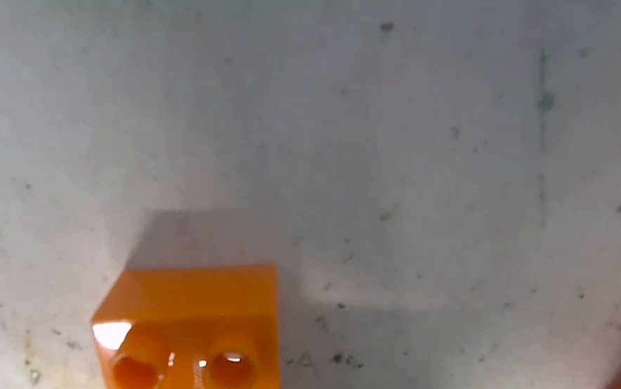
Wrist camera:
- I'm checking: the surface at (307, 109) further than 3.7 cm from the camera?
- Yes
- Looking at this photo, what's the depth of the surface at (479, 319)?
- Approx. 10.4 cm
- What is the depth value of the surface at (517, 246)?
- Approx. 10.0 cm
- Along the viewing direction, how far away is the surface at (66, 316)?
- Approx. 9.8 cm
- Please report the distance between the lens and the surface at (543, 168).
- Approx. 9.6 cm
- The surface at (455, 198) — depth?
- Approx. 9.6 cm
